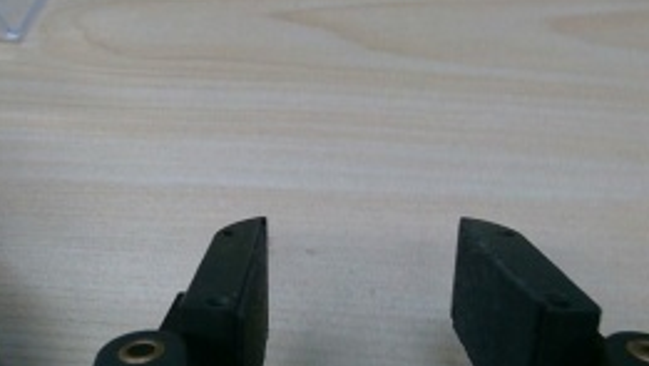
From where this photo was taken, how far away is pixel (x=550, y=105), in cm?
~14.6 centimetres.
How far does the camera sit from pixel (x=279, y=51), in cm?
~16.8 centimetres.
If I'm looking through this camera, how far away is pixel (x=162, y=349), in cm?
~6.5 centimetres.
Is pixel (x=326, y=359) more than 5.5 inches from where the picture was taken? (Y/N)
N.
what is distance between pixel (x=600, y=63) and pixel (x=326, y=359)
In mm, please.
~112 millimetres.
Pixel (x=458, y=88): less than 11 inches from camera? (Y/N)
Y.
